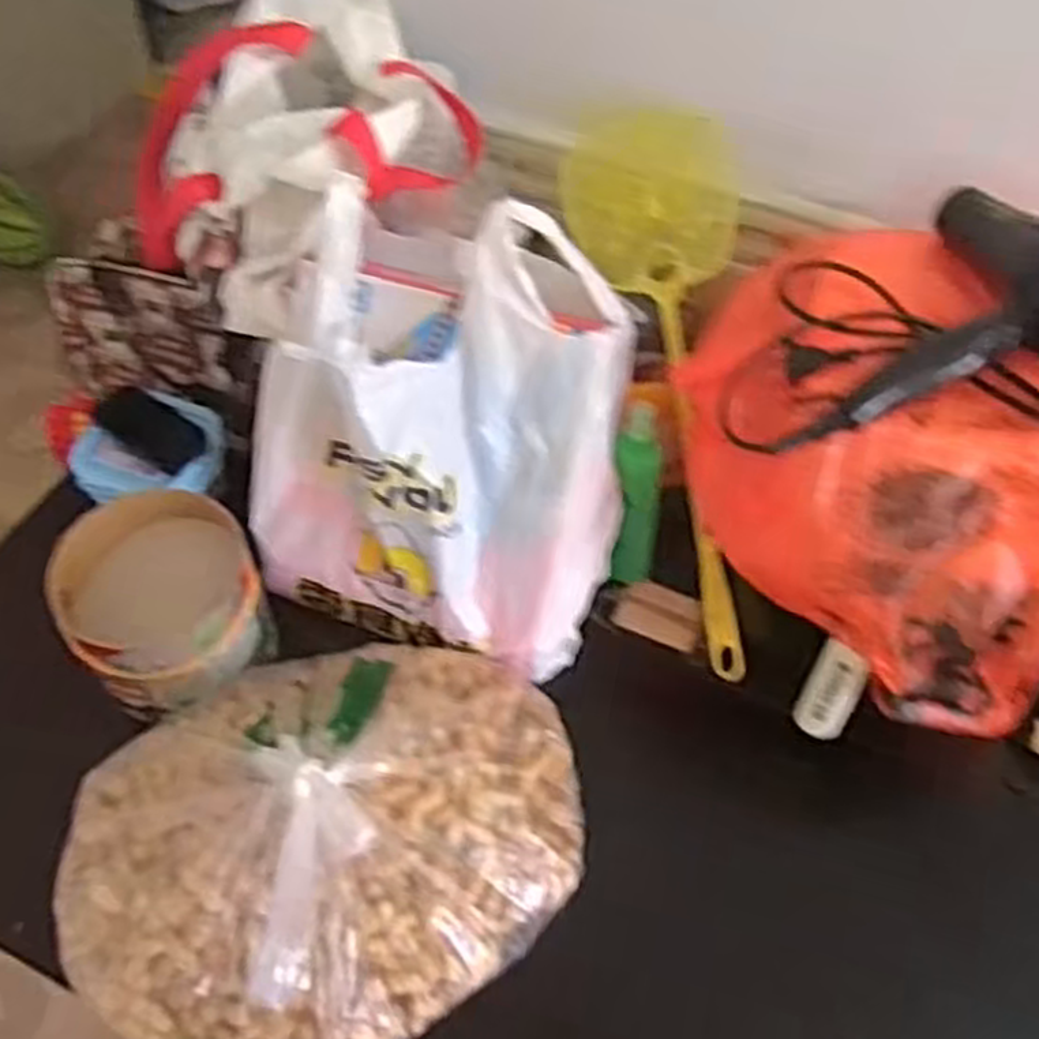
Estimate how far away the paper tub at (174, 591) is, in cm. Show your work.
Edges: (113, 500), (204, 696)
Actual size ~ 17.3 cm
Size in pixels = sqrt((204 - 113)**2 + (696 - 500)**2) = 216 px
Focal length ~ 1060 px
Depth = focal length * actual size / size in pixels = 1060 * 17.3 / 216 = 84.9 cm
